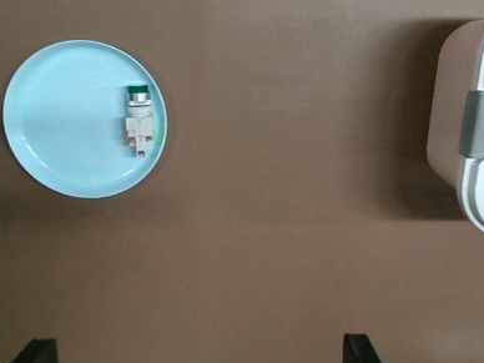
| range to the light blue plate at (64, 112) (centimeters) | 56.6 |
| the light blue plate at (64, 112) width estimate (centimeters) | 18.6 |
